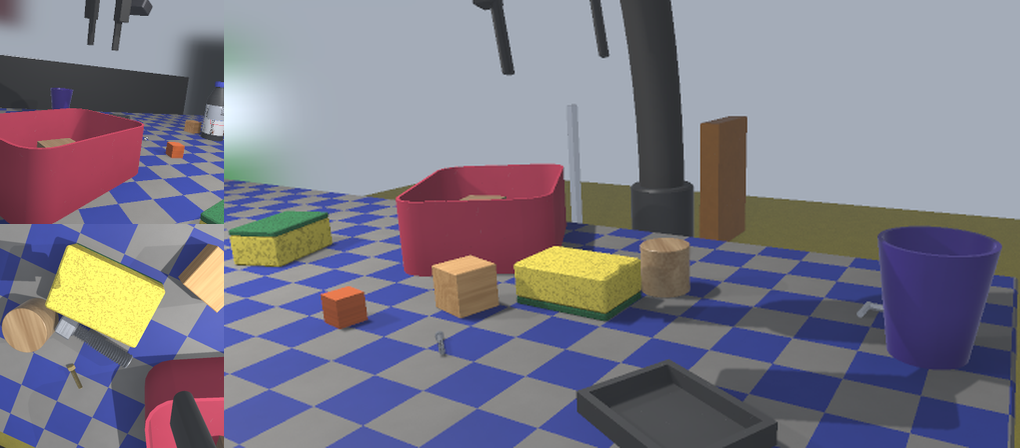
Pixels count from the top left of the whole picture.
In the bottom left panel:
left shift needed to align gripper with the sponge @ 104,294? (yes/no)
no

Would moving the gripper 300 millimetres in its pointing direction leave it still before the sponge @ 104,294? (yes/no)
no

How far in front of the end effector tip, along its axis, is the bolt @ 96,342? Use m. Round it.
Still 0.17 metres.

